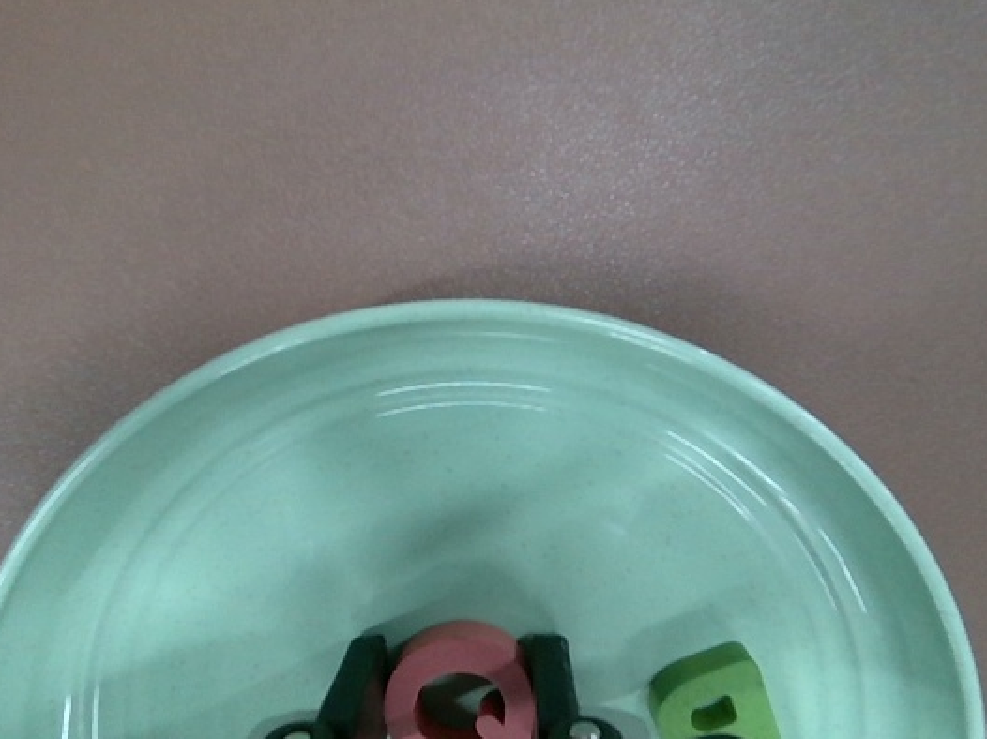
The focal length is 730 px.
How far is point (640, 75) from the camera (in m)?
0.140
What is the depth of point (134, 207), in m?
0.144
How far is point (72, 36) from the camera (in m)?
0.138
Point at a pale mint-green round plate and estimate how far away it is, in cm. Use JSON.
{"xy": [394, 469], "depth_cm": 14.9}
